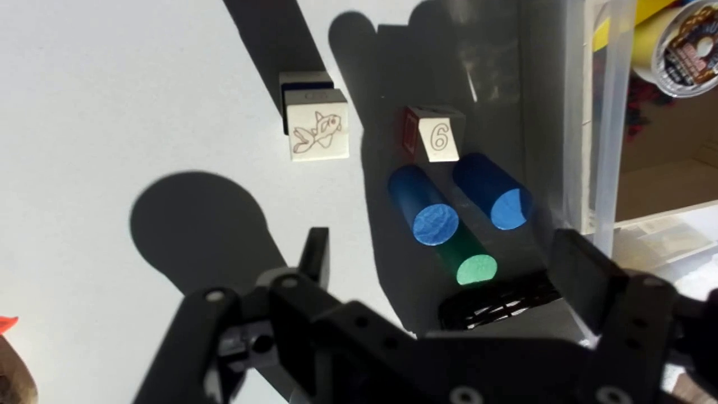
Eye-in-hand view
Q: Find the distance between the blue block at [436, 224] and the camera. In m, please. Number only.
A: 0.245
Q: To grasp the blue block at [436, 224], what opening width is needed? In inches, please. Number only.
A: 1.1
